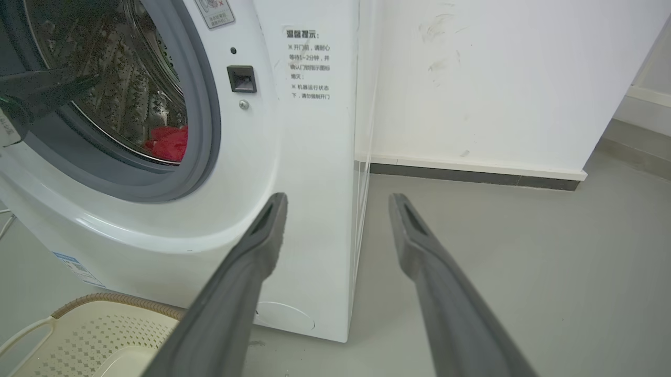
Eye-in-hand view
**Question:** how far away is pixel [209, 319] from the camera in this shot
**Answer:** approximately 2.4 inches

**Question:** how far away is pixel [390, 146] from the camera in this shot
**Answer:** approximately 34.7 inches

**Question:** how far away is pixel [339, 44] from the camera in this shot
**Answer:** approximately 6.8 inches

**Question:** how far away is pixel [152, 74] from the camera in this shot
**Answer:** approximately 24.8 inches

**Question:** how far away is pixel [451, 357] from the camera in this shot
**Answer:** approximately 2.4 inches

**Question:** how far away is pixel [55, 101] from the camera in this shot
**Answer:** approximately 14.1 inches

